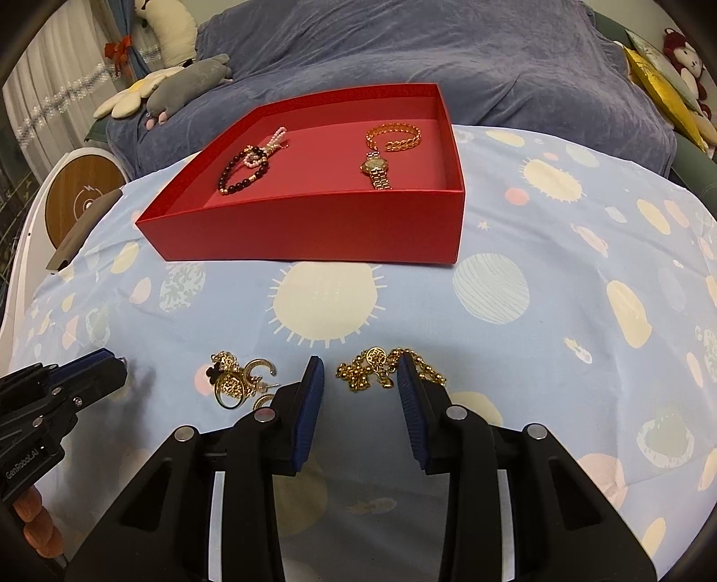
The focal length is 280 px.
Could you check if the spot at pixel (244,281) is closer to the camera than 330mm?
yes

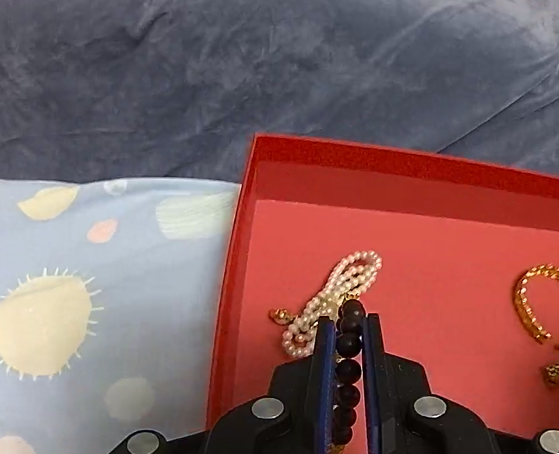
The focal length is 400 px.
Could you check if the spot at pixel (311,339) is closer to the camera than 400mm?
yes

